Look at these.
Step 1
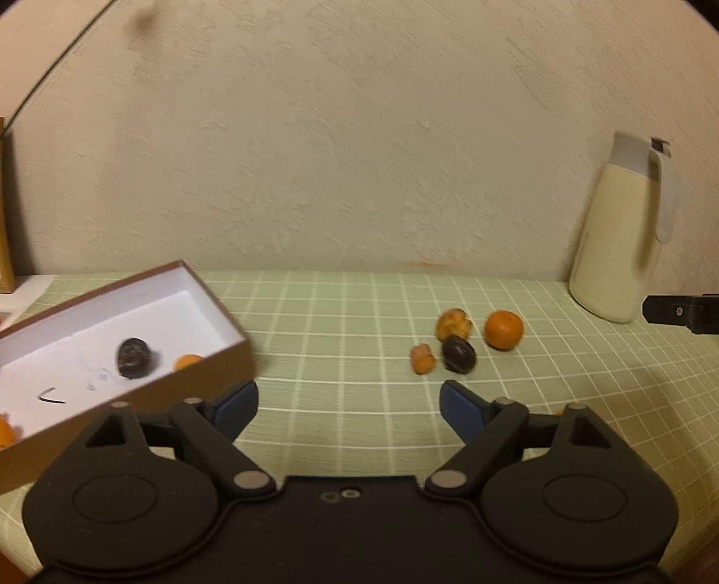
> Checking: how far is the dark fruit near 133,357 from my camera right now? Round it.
0.26 meters
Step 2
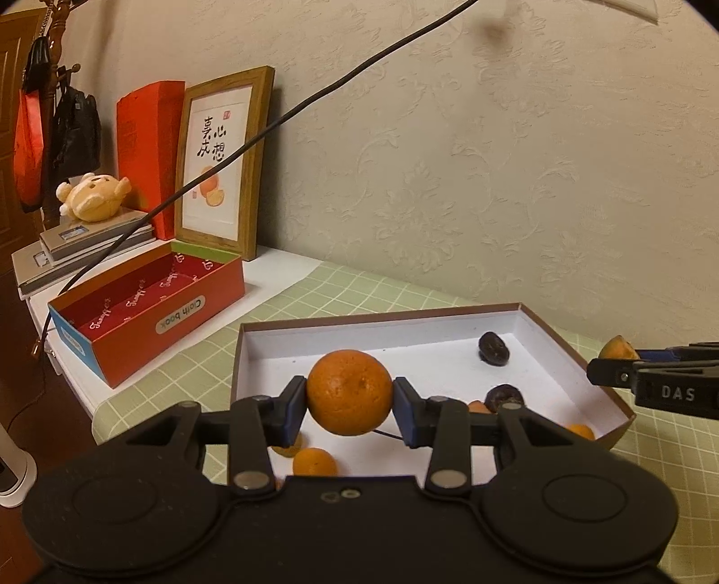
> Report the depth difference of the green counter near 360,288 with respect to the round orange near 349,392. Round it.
0.36 meters
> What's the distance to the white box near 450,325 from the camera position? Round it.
0.37 meters
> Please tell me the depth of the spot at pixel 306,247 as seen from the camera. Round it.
0.61 meters
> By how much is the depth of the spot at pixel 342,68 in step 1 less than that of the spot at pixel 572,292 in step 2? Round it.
0.06 meters
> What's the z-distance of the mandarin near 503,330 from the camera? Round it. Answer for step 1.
0.32 meters
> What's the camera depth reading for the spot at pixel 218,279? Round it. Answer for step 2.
0.40 meters
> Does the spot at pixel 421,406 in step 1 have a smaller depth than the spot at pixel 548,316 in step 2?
Yes
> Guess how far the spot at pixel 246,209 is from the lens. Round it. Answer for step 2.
0.54 meters
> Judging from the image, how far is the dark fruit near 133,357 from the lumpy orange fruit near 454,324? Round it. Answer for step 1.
0.32 meters
